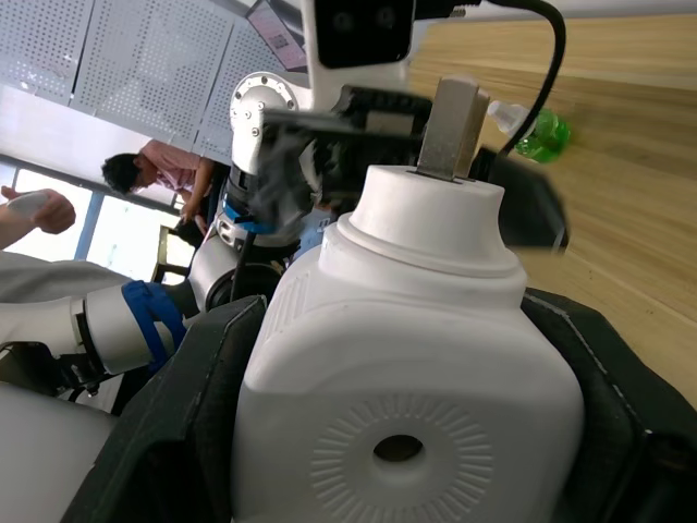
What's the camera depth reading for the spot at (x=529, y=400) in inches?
It's about 2.5 inches away.
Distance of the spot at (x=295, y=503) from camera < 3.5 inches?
yes
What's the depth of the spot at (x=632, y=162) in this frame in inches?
Its depth is about 13.0 inches.
